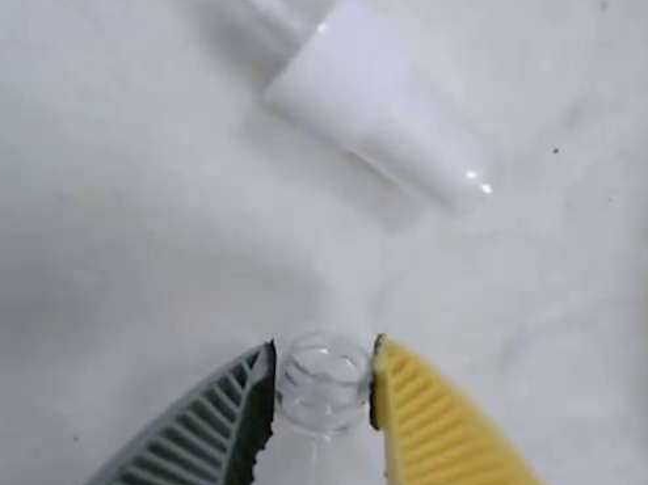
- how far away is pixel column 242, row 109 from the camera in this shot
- 112 millimeters.
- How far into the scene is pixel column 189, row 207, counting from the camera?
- 120 millimeters.
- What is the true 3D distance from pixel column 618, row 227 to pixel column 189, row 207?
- 89 millimeters.
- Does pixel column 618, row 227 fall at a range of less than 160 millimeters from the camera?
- Yes.
